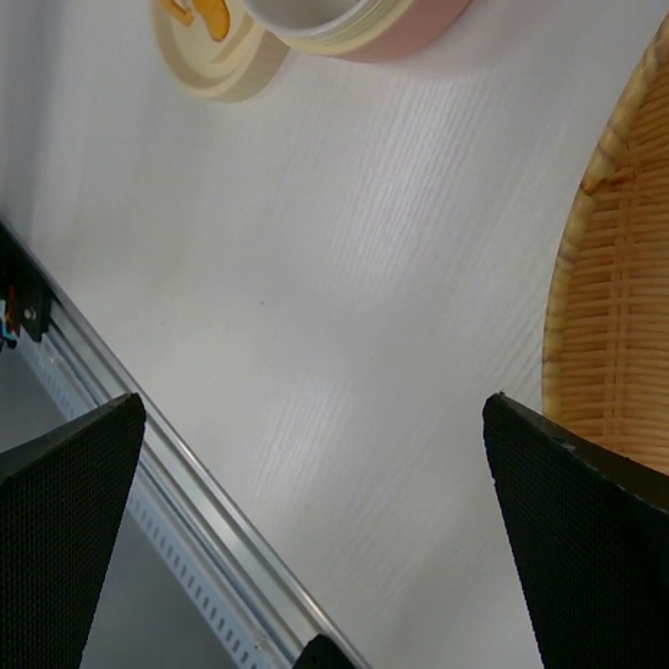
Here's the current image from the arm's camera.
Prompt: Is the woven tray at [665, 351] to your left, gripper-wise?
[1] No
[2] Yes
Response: 1

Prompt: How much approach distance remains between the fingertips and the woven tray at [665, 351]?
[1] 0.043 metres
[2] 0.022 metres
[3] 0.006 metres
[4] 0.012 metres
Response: 1

